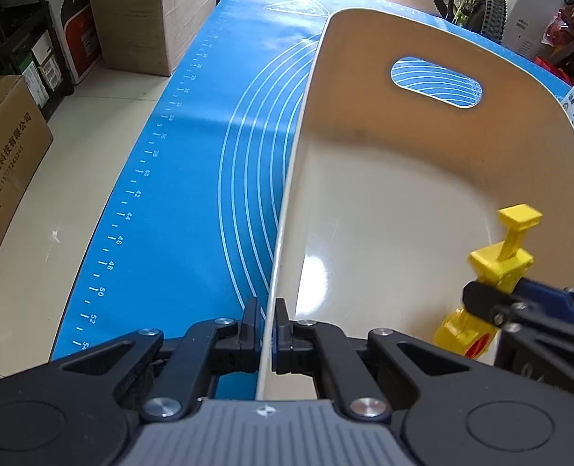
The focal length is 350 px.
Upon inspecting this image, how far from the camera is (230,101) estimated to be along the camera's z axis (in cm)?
29.9

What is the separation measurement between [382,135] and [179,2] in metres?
0.821

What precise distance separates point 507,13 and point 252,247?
1.578m

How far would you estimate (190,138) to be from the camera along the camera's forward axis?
0.274m

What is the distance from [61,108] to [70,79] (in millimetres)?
92

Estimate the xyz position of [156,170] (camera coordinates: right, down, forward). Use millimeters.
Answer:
(-101, -49, 256)

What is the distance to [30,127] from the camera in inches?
25.63

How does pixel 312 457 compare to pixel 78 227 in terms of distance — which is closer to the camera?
pixel 312 457

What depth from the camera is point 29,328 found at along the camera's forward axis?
22.52 inches

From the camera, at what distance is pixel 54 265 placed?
64.0 cm

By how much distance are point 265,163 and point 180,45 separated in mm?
853

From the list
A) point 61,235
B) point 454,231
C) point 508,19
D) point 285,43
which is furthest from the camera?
point 508,19

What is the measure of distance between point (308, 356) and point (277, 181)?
0.184 m

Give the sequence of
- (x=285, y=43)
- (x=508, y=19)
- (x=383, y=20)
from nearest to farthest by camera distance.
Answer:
(x=383, y=20), (x=285, y=43), (x=508, y=19)

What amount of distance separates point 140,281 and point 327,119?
19.0 cm

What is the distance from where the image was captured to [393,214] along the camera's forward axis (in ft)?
0.869

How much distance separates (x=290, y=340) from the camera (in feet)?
0.342

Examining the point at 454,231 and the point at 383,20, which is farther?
the point at 454,231

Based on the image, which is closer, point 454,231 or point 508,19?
point 454,231

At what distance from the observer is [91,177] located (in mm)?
749

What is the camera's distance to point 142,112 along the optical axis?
86.3cm

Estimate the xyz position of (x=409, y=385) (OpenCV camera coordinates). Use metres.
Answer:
(0.026, 0.032, 0.065)

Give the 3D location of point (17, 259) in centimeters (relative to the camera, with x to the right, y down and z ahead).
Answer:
(-61.3, 6.7, 62.4)
